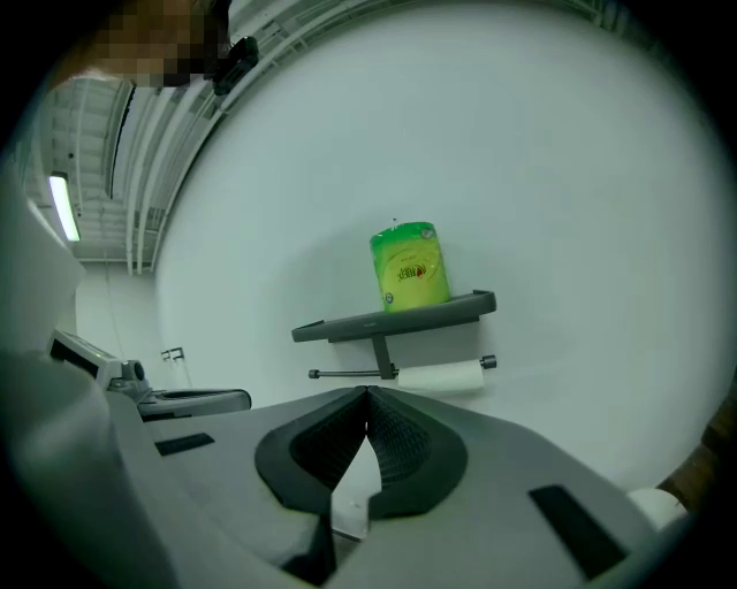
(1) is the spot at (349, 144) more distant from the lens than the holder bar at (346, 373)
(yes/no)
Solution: yes
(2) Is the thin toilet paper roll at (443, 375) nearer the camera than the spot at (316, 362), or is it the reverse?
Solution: the thin toilet paper roll at (443, 375)
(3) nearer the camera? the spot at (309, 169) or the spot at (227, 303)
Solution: the spot at (309, 169)
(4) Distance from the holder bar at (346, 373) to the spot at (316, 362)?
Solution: 14.6 cm
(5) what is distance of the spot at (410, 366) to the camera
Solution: 28.6 cm
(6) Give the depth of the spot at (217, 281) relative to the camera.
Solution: 56.0 cm
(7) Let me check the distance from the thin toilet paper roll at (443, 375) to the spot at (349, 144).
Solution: 46.3 cm
